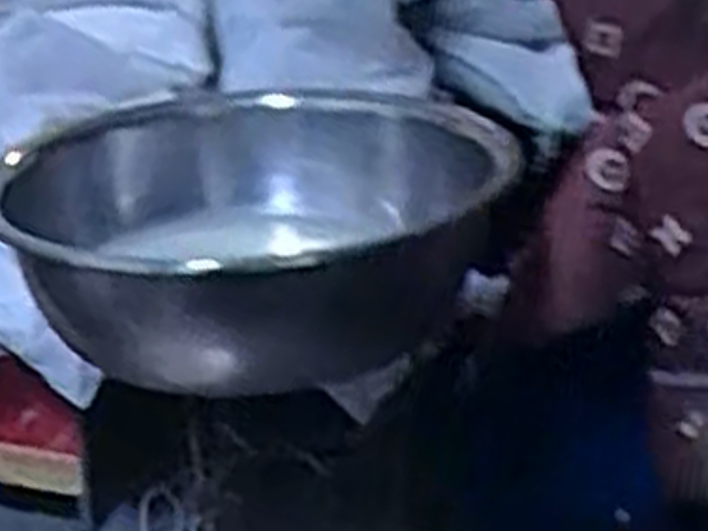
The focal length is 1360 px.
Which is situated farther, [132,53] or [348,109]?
[132,53]

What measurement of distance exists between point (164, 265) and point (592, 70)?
0.751 m

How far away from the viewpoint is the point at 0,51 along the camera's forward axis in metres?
2.184

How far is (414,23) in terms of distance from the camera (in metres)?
2.200

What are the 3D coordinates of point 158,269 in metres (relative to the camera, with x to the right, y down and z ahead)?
(-0.175, 0.003, 1.211)

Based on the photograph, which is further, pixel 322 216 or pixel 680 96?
pixel 322 216

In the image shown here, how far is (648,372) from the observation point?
5.021 feet

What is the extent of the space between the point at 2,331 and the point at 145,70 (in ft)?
1.608

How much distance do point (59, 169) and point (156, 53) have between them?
756 mm

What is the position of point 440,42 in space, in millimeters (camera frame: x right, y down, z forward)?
(137, -355, 2170)

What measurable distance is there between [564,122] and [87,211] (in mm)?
827

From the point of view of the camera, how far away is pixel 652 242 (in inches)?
58.84

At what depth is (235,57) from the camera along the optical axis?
218.9 centimetres

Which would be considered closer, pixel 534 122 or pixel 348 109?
pixel 348 109

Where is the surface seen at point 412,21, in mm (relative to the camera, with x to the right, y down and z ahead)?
(94, -394, 2196)

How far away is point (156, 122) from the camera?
5.469 ft

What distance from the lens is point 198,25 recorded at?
2.298 m

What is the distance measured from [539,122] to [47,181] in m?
0.851

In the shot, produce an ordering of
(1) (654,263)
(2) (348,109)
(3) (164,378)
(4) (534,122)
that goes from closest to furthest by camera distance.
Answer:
1. (3) (164,378)
2. (1) (654,263)
3. (2) (348,109)
4. (4) (534,122)

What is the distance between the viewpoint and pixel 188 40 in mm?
2256

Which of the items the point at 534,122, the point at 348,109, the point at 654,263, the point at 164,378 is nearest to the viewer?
the point at 164,378

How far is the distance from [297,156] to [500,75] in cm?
59.2
